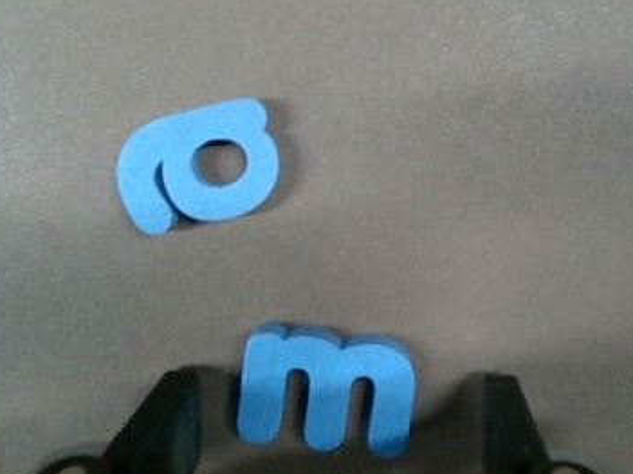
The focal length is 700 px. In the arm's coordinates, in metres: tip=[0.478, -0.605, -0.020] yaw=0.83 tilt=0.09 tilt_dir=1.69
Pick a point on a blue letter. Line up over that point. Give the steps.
Blue letter: at (275, 352)
Going straight down, the gripper lands at: (342, 425)
Offset right in the picture ≈ -0.013 m
Offset up in the picture ≈ 0.023 m
Picture right, in the arm's axes = (cos(yaw), sin(yaw)) = (cos(0.83), sin(0.83)) = (0.675, 0.738)
Picture up, in the arm's axes = (-sin(yaw), cos(yaw)) = (-0.738, 0.675)
Move = offset right * picture right + offset up * picture up = -0.013 * (0.675, 0.738) + 0.023 * (-0.738, 0.675) = (-0.026, 0.006) m
Goal = tip + move = (0.478, -0.605) + (-0.026, 0.006) = (0.452, -0.599) m
Distance to move = sqrt((-0.026)^2 + 0.006^2) = 0.027 m
Already lined up (within 0.02 m)? 0.027 >= 0.02, so no
